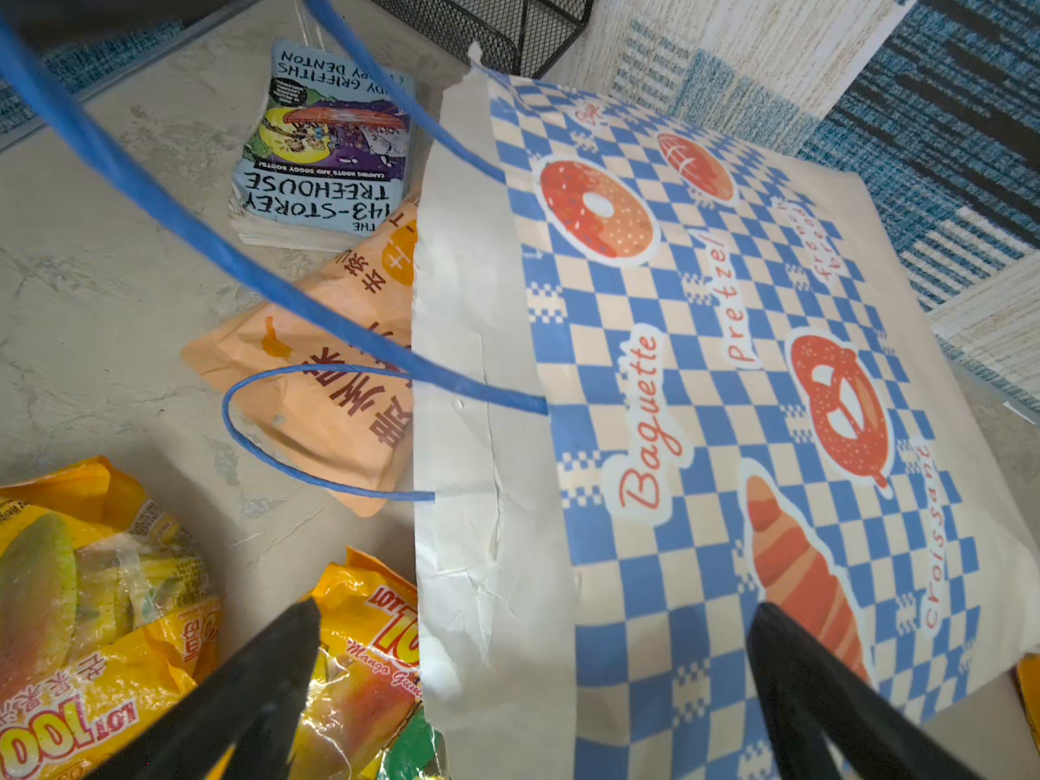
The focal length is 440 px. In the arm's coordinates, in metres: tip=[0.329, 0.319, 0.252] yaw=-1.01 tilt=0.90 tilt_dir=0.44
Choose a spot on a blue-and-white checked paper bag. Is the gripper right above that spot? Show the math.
Blue-and-white checked paper bag: pixel (655, 285)
Going straight down, the gripper lands at: (478, 611)
Error right in the image: about 0.043 m
Error up in the image: about 0.096 m
Image right, in the arm's axes = (cos(yaw), sin(yaw)) = (cos(-1.01), sin(-1.01)) = (0.532, -0.847)
Image up, in the arm's axes = (-sin(yaw), cos(yaw)) = (0.847, 0.532)
Move = error right * image right + error up * image up = 0.043 * (0.532, -0.847) + 0.096 * (0.847, 0.532) = (0.104, 0.015) m
Goal = tip + move = (0.329, 0.319) + (0.104, 0.015) = (0.433, 0.334) m
Distance to move = sqrt(0.104^2 + 0.015^2) = 0.105 m
Lined up (within 0.02 m)? 0.105 >= 0.02, so no
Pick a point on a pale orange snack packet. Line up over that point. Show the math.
Pale orange snack packet: pixel (335, 418)
Going straight down, the gripper lands at: (478, 611)
Error right in the image: about -0.102 m
Error up in the image: about 0.110 m
Image right, in the arm's axes = (cos(yaw), sin(yaw)) = (cos(-1.01), sin(-1.01)) = (0.532, -0.847)
Image up, in the arm's axes = (-sin(yaw), cos(yaw)) = (0.847, 0.532)
Move = error right * image right + error up * image up = -0.102 * (0.532, -0.847) + 0.110 * (0.847, 0.532) = (0.039, 0.145) m
Goal = tip + move = (0.329, 0.319) + (0.039, 0.145) = (0.368, 0.464) m
Distance to move = sqrt(0.039^2 + 0.145^2) = 0.150 m
Already lined up (within 0.02 m)? 0.150 >= 0.02, so no
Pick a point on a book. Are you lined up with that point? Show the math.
Book: pixel (322, 171)
Going straight down, the gripper lands at: (478, 611)
Error right in the image: about -0.152 m
Error up in the image: about 0.324 m
Image right, in the arm's axes = (cos(yaw), sin(yaw)) = (cos(-1.01), sin(-1.01)) = (0.532, -0.847)
Image up, in the arm's axes = (-sin(yaw), cos(yaw)) = (0.847, 0.532)
Move = error right * image right + error up * image up = -0.152 * (0.532, -0.847) + 0.324 * (0.847, 0.532) = (0.194, 0.301) m
Goal = tip + move = (0.329, 0.319) + (0.194, 0.301) = (0.523, 0.620) m
Distance to move = sqrt(0.194^2 + 0.301^2) = 0.358 m
Lined up (within 0.02 m)? 0.358 >= 0.02, so no
